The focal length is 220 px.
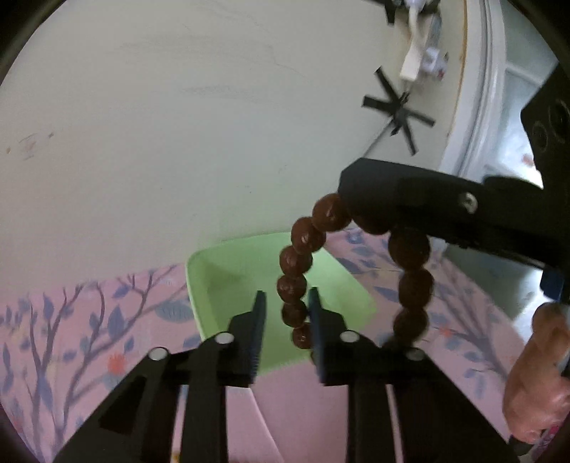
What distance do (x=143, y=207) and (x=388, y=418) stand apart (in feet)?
0.868

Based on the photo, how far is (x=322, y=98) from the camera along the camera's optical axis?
222 millimetres

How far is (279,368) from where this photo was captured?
19.6cm

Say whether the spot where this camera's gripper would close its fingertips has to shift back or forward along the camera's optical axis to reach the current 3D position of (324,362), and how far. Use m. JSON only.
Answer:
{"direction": "back", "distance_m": 0.064}

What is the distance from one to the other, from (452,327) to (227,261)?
13.98 inches

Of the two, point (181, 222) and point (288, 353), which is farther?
point (181, 222)

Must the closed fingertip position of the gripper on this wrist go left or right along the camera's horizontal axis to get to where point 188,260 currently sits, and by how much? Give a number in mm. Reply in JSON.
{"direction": "left", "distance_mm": 111}

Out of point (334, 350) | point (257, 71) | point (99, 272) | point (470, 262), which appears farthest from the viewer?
point (470, 262)

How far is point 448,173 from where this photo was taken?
0.421 m

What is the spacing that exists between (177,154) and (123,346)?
219 millimetres

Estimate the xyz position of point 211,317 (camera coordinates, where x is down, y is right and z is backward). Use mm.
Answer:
(79, -79, -215)

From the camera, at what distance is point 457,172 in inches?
15.81

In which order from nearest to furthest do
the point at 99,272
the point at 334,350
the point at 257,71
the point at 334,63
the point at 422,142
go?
the point at 334,350 → the point at 257,71 → the point at 334,63 → the point at 99,272 → the point at 422,142

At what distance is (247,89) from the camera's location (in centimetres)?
18.2

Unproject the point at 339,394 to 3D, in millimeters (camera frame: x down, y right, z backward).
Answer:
(152, 54, -178)

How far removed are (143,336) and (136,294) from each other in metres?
0.068

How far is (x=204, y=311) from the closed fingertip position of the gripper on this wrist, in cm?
11.6

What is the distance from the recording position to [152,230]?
22.8cm

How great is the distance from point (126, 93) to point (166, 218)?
0.152 metres

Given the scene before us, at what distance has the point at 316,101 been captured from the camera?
0.727ft

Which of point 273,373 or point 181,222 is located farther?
point 181,222

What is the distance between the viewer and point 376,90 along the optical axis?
240 mm

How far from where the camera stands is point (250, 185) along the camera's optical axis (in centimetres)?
25.7

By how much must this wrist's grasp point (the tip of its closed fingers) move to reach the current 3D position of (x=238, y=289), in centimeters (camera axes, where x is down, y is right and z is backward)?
(2.6, -6.0, -14.3)

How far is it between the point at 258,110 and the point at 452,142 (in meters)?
0.490

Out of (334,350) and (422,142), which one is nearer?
(334,350)

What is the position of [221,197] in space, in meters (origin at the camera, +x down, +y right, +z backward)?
(-0.054, -0.076, -0.248)
